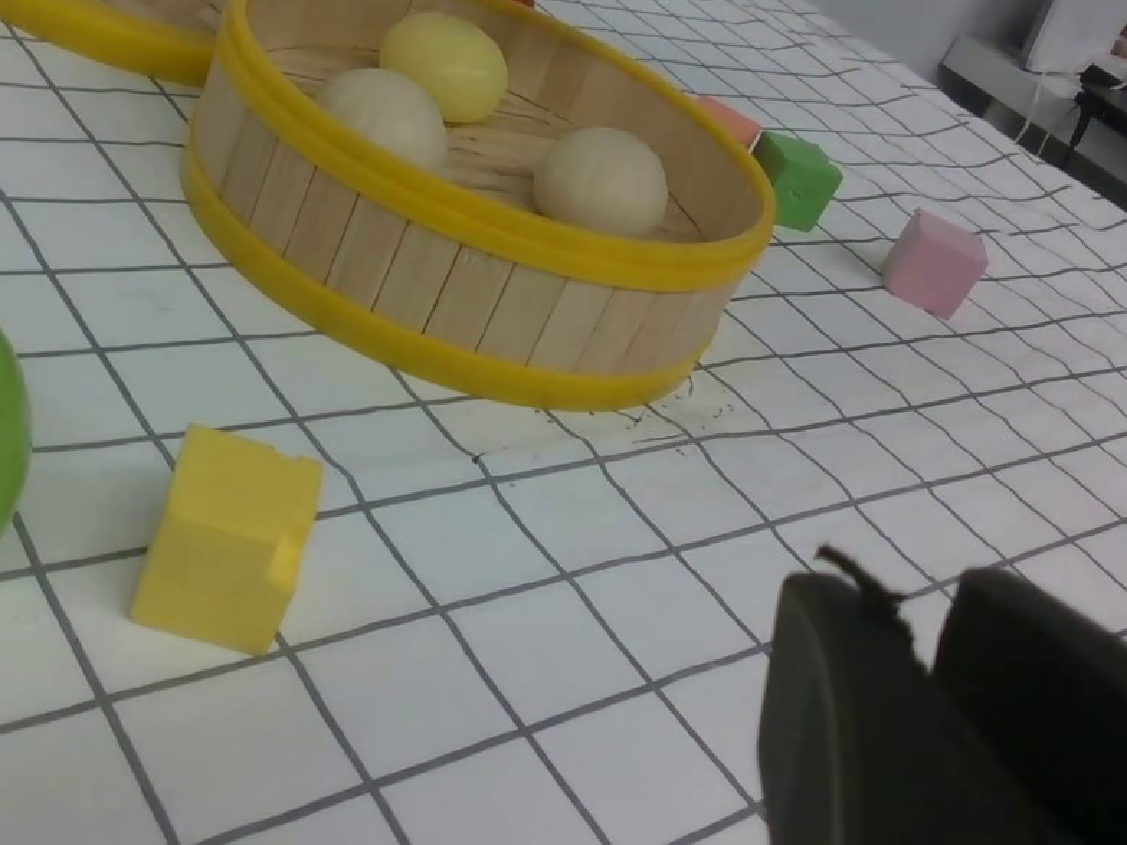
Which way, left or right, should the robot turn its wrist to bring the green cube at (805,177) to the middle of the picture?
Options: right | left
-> right
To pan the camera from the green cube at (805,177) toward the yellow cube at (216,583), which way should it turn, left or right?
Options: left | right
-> left
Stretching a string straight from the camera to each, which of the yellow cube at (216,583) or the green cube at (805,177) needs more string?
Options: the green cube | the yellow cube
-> the green cube
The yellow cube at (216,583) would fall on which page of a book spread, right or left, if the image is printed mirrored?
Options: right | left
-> right
